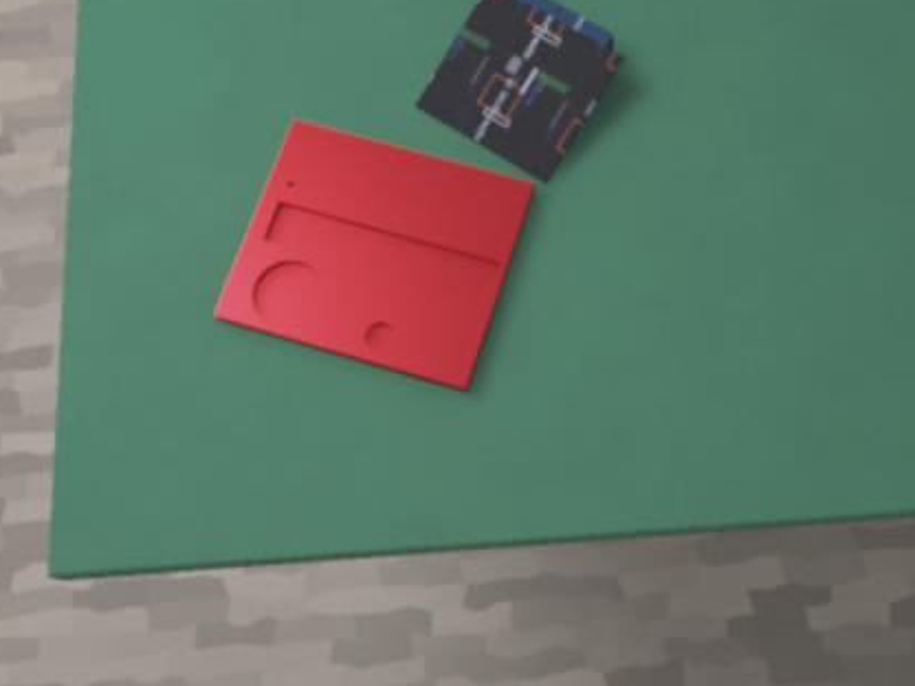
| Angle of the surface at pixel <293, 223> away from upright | 89 degrees |
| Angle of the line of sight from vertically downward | 18 degrees |
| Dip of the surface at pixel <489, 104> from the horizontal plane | 16 degrees |
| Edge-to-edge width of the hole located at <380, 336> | 1 inch |
